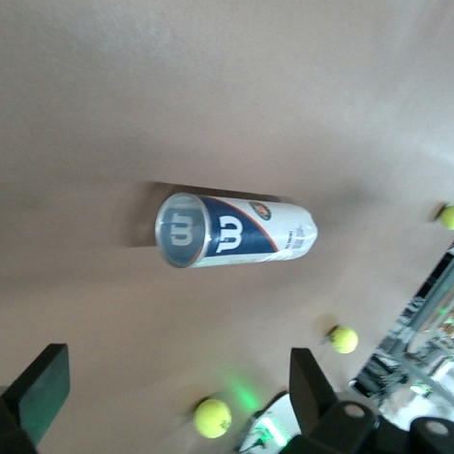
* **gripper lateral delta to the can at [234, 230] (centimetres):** right: 4
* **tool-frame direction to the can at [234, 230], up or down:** up
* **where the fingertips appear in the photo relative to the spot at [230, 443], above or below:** above
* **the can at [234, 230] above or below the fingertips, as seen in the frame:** above
